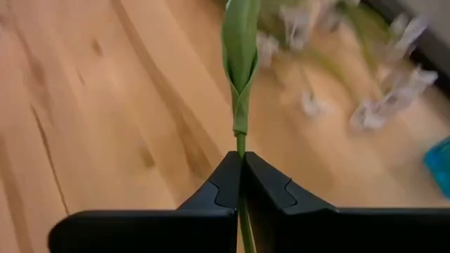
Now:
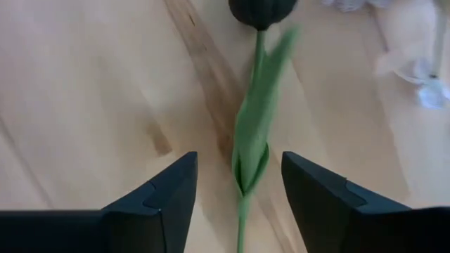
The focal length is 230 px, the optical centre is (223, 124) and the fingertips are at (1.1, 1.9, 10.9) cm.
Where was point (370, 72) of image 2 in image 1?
[277, 102]
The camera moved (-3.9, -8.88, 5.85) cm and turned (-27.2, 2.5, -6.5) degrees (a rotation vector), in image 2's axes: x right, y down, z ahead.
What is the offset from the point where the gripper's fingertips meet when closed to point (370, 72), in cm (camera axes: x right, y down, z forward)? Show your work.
In image 1: (277, 102)
Lens distortion: small
Without the rotation = (277, 102) rotated by (27.2, -2.5, 6.5) degrees = (284, -15)
Disparity in y = -15 - 72 = -87 px
Pixels from centre = -15 - 124 = -139 px
Depth = (focal length * move down - pixels from centre * move ahead) / disparity = (230 * (-8.88) - (-139) * 5.85) / (-87) = (-2042.4 - (-813.15)) / (-87) = -1229.25 / (-87) = 14.1 cm
Right of the camera: about 9.2 cm
Down from the camera: about -3.2 cm
Offset = (right, down, depth) - fingertips = (9.2, -3.2, 14.1) - (1.1, 1.9, 10.9) = (8.1, -5.1, 3.2) cm
Between the fingers? no
